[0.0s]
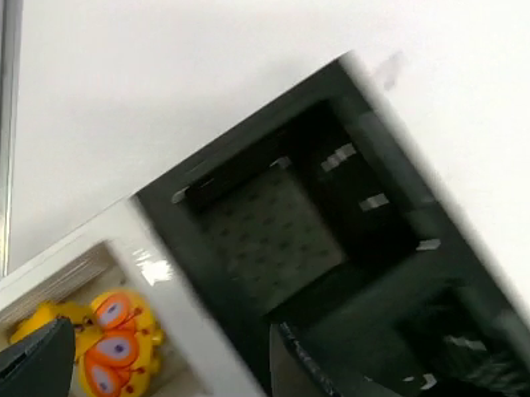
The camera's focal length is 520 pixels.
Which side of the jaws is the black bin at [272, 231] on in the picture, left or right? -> Right
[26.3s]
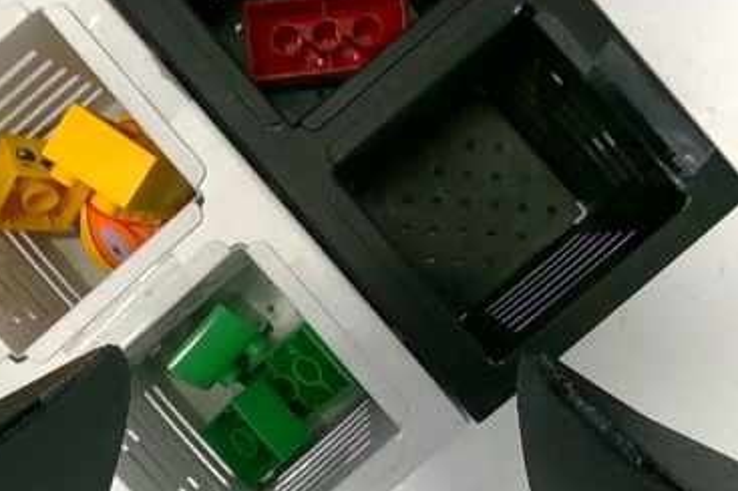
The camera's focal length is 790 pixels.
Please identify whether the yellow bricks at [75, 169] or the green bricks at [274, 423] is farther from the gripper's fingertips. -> The green bricks
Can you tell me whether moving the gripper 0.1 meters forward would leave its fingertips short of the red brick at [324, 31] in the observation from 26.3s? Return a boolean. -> True
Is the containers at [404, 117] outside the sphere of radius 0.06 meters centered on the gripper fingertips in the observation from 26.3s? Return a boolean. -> True
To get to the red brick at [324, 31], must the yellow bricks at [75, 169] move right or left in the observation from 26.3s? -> Right
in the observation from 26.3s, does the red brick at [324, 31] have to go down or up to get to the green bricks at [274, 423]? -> Down
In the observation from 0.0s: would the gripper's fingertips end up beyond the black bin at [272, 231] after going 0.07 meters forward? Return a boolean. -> False
